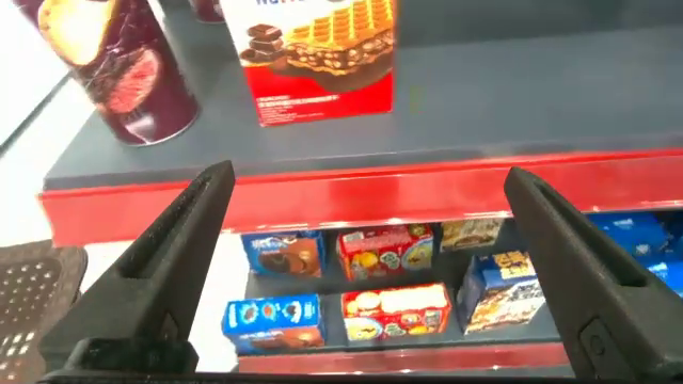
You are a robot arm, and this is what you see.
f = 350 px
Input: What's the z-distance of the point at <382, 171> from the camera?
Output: 0.225m or so.
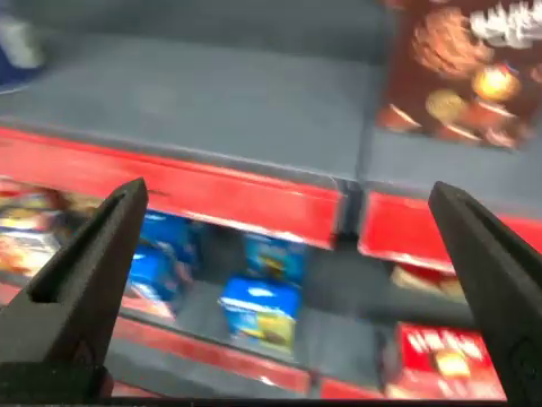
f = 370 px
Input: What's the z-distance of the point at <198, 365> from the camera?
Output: 0.620m or so.
